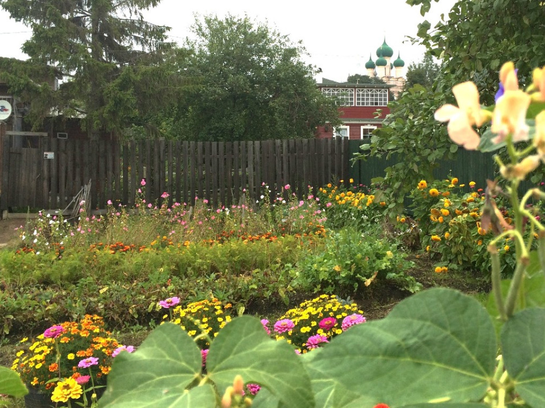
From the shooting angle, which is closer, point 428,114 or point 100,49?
point 428,114

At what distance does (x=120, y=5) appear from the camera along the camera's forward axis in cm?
1558

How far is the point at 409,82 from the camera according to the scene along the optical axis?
36.6m

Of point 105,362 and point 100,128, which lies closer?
point 105,362

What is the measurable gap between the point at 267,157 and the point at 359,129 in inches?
1020

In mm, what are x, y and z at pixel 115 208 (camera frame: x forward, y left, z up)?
(9292, 2680, -82)

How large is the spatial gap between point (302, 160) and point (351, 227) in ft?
13.7

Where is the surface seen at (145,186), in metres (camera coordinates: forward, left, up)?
(9.26, 2.17, 0.30)

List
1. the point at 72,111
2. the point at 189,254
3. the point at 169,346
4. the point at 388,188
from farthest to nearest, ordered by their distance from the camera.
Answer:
1. the point at 72,111
2. the point at 189,254
3. the point at 388,188
4. the point at 169,346

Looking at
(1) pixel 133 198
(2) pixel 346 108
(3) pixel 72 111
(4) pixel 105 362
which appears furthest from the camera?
(2) pixel 346 108

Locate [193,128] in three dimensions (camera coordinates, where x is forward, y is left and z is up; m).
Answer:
(22.32, 3.27, 3.14)

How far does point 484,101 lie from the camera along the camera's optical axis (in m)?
2.51

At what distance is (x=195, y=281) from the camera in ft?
13.0

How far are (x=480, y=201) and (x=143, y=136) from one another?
19.1 meters

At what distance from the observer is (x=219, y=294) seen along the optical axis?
11.8ft

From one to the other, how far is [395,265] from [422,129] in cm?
142

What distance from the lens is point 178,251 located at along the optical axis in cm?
449

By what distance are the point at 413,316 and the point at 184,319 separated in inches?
111

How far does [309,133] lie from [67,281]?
1955 centimetres

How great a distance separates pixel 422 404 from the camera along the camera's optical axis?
0.27 metres

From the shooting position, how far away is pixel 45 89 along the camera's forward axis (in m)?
13.1

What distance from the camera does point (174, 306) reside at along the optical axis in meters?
3.53

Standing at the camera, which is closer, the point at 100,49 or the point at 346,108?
the point at 100,49
